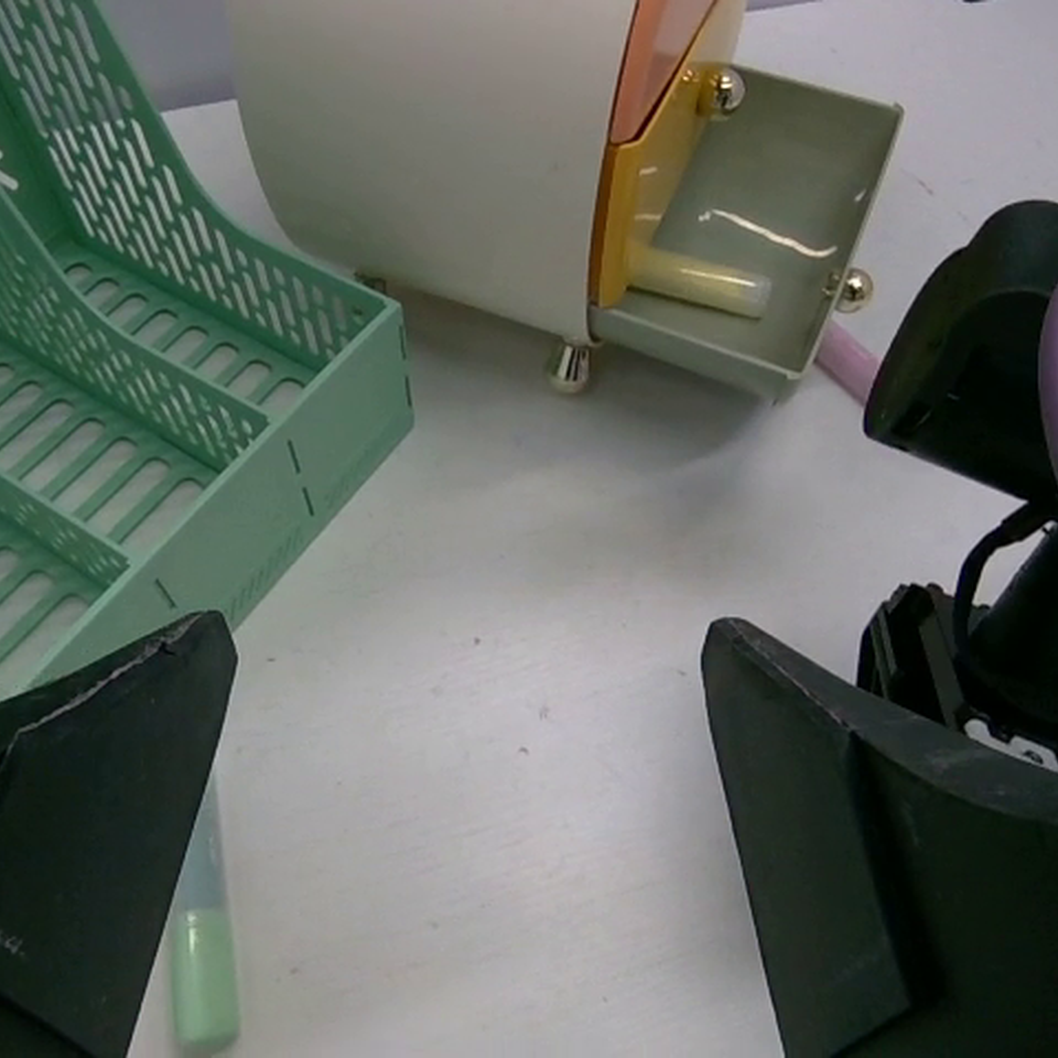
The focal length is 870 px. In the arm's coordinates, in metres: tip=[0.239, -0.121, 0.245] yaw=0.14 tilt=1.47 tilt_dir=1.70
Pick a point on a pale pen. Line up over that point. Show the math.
Pale pen: at (699, 285)
Going straight down, the gripper lands at: (461, 901)
Error right in the picture ≈ 0.120 m
Error up in the picture ≈ 0.297 m
Picture right, in the arm's axes = (cos(yaw), sin(yaw)) = (cos(0.14), sin(0.14)) = (0.990, 0.140)
Picture up, in the arm's axes = (-sin(yaw), cos(yaw)) = (-0.140, 0.990)
Move = error right · picture right + error up · picture up = 0.120 · (0.990, 0.140) + 0.297 · (-0.140, 0.990) = (0.077, 0.311) m
Target = tip + move = (0.239, -0.121) + (0.077, 0.311) = (0.316, 0.190) m
Distance to move = √(0.077² + 0.311²) = 0.320 m
Lined up to begin with (within 0.02 m)? 0.320 ≥ 0.02, so no
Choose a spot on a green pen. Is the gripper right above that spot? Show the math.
Green pen: at (203, 970)
Going straight down, the gripper lands at: (461, 901)
Error right in the picture ≈ -0.096 m
Error up in the picture ≈ -0.027 m
Picture right, in the arm's axes = (cos(yaw), sin(yaw)) = (cos(0.14), sin(0.14)) = (0.990, 0.140)
Picture up, in the arm's axes = (-sin(yaw), cos(yaw)) = (-0.140, 0.990)
Move = error right · picture right + error up · picture up = -0.096 · (0.990, 0.140) + (-0.027) · (-0.140, 0.990) = (-0.091, -0.040) m
Target = tip + move = (0.239, -0.121) + (-0.091, -0.040) = (0.148, -0.161) m
Distance to move = √((-0.091)² + (-0.040)²) = 0.099 m
Lined up (within 0.02 m)? 0.099 ≥ 0.02, so no
